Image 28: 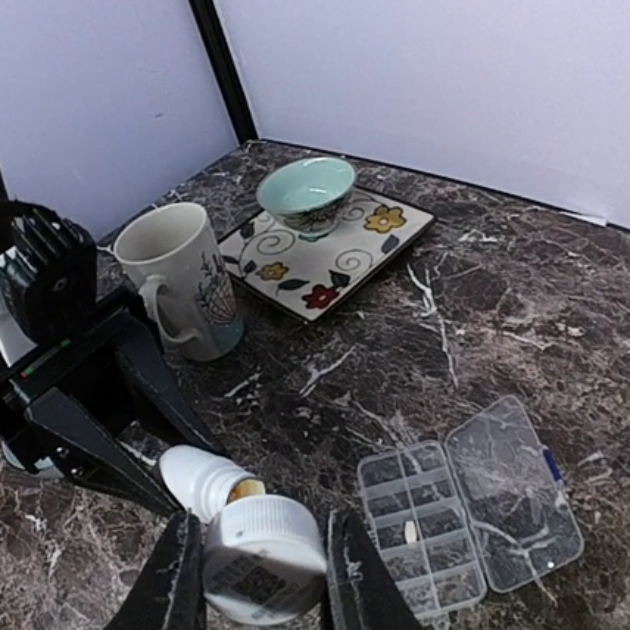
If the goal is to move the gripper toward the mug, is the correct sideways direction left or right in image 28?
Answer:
left
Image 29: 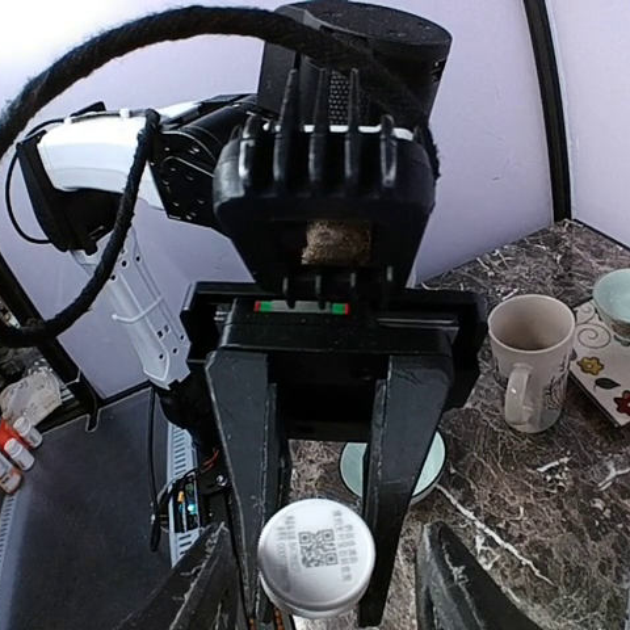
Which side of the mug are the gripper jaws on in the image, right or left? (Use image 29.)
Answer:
left
